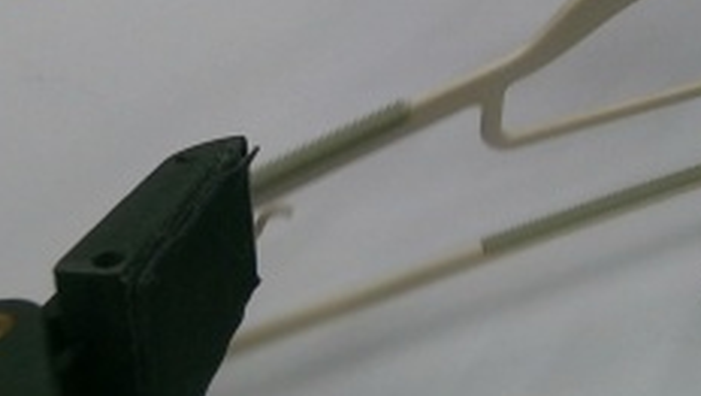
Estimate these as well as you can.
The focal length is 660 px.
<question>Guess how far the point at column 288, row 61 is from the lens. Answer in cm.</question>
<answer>35.7 cm</answer>
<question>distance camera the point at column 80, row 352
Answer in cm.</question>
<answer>7.0 cm</answer>
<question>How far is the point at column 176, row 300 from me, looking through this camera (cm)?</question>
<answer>7.5 cm</answer>
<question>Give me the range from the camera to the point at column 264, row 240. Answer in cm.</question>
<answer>28.1 cm</answer>
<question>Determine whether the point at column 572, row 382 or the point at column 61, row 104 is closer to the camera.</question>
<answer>the point at column 572, row 382</answer>
